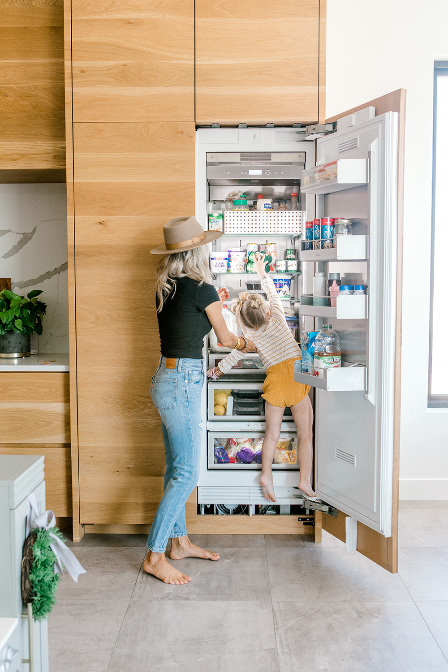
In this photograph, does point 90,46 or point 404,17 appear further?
point 404,17

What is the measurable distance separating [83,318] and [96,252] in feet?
1.08

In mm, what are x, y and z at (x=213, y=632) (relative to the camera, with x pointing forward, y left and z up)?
(1876, 38, -1081)

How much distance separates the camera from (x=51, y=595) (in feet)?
3.86

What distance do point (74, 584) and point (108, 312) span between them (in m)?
1.23

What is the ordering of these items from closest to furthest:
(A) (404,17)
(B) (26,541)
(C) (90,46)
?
(B) (26,541)
(C) (90,46)
(A) (404,17)

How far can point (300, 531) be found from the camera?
265 cm

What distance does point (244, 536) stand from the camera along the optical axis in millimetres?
2668

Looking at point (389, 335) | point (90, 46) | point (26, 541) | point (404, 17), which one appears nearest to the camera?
point (26, 541)

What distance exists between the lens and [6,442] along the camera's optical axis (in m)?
2.59

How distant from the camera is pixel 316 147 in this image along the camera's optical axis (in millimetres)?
2498

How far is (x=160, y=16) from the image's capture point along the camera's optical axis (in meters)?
2.40

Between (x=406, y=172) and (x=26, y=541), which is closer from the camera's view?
(x=26, y=541)

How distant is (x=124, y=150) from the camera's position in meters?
2.47

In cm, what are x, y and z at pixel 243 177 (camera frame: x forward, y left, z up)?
(253, -10, 78)

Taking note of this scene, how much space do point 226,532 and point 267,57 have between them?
7.68ft

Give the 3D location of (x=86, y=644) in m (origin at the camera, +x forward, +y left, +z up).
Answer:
(1.82, 0.49, -1.09)

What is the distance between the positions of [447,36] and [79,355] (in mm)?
2668

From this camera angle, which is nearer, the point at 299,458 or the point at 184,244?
the point at 184,244

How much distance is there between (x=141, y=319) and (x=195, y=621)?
1328mm

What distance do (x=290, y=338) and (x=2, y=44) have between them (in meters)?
2.12

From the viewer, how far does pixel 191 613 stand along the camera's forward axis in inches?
78.2

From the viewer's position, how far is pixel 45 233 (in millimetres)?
3143
